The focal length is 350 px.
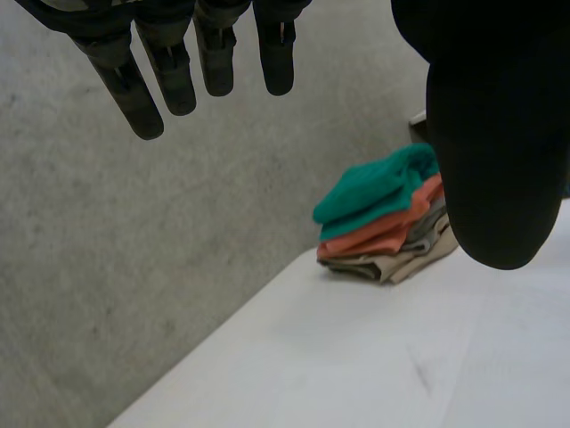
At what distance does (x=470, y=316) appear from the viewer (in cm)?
42.4

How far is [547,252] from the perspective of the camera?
1.536 ft

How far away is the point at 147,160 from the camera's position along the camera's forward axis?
74.7 cm

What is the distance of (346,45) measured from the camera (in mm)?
1397

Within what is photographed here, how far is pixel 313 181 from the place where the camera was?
1100mm

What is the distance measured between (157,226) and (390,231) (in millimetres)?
469

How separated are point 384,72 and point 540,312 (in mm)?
1432

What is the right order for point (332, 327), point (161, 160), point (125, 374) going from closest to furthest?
point (332, 327) < point (125, 374) < point (161, 160)

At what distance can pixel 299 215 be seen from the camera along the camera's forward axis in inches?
40.58

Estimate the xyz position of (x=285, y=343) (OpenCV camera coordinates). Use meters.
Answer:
(-0.001, 0.206, 0.567)

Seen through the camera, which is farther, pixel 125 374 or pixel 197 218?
pixel 197 218

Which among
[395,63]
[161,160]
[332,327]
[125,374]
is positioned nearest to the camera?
[332,327]

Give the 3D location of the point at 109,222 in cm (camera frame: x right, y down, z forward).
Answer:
(-33.9, 1.1, 67.1)

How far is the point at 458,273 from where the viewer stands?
521 millimetres

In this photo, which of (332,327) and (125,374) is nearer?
(332,327)

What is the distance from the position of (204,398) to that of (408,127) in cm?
148.6

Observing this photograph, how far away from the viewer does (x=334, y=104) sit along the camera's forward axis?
125.9cm

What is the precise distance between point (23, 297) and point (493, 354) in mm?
669

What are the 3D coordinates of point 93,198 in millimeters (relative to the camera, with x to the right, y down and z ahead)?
(-364, -35, 660)

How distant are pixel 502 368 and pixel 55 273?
2.167ft

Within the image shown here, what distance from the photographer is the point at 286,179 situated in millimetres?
1021

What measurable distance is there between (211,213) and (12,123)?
40.5cm

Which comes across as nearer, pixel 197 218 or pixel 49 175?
pixel 49 175
